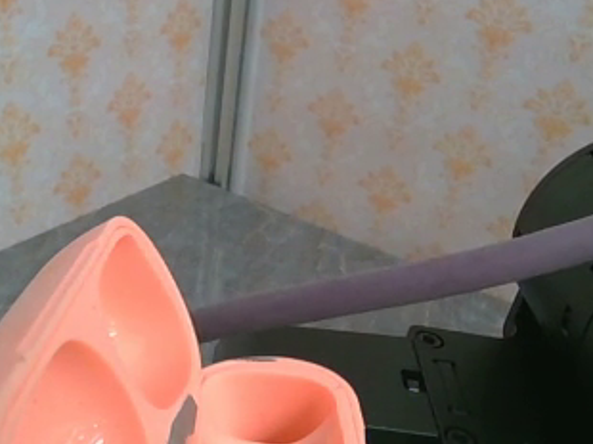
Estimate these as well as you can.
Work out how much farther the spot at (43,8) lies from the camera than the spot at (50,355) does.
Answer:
0.544m
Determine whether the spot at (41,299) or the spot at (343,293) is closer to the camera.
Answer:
the spot at (41,299)
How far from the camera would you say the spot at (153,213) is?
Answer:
0.747m
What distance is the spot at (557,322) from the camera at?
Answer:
0.166m
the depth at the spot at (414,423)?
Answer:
0.162m
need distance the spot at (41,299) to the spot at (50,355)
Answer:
0.007m
